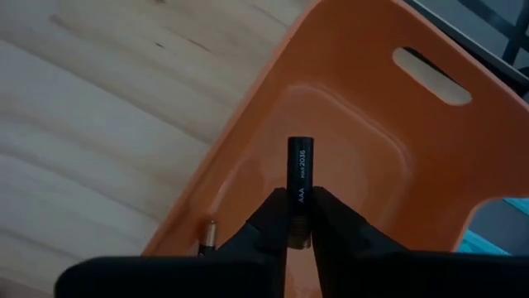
Which way does the orange bin at pixel [419, 156] travel if it's shoved inward, toward the photo's middle, left or right? Format: JSON
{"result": "left"}
If the orange bin at pixel [419, 156] were dragged vertically to the bottom of the photo, would the bottom-right quarter contain it? Format: JSON
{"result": "yes"}
